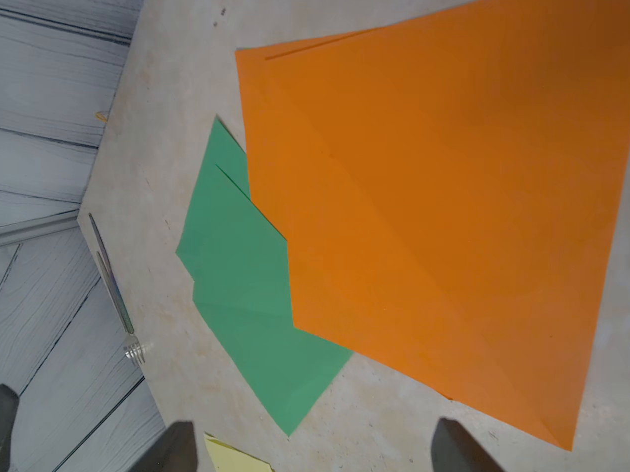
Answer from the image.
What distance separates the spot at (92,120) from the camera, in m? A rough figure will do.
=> 0.47 metres
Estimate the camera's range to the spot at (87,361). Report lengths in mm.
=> 680 millimetres
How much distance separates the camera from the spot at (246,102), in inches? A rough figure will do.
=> 10 inches
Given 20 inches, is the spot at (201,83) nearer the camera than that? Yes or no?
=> Yes
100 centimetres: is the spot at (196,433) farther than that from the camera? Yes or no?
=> No
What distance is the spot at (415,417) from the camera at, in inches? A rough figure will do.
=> 9 inches
